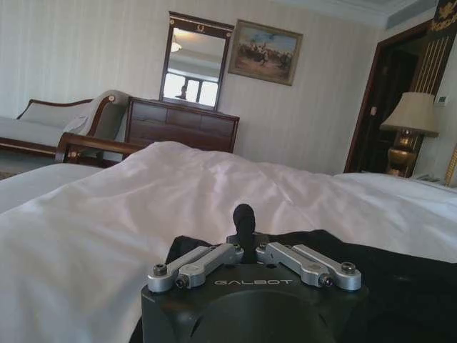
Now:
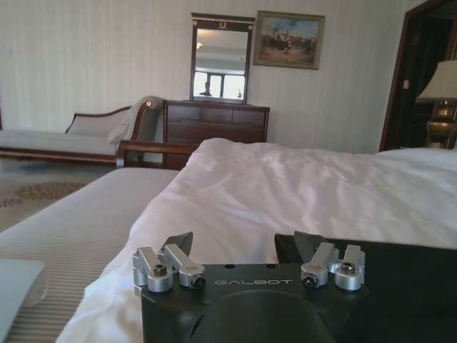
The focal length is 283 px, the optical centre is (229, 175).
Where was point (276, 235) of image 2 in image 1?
hidden
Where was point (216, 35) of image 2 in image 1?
[192, 37]
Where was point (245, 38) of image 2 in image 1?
[223, 45]
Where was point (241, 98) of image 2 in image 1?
[213, 105]
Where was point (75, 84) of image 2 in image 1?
[34, 68]
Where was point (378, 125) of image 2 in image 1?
[344, 147]
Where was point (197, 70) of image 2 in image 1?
[171, 71]
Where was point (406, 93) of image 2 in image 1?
[373, 120]
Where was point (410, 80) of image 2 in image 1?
[377, 107]
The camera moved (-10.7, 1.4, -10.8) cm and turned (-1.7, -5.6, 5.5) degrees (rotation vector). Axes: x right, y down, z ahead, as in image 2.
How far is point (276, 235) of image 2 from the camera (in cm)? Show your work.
Match in image 1: hidden, so can't triangulate
Depth ≈ 39.7 cm
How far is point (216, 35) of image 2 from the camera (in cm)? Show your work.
Match in image 1: (192, 37)
Lens distortion: small
Corrected for the turn = (192, 37) rotated by (1.7, 5.6, -5.5) degrees = (206, 31)
Parallax in x = 206 - 216 = -10 px
Pixels from centre = 206 - 229 = -23 px
Depth = (focal length * move right - pixels from centre * move ahead) / parallax = (283 * (-10.7) - (-23) * (-10.8)) / (-10) = (-3028.1 - 248.4) / (-10) = -3276.5 / (-10) = 327.6 cm
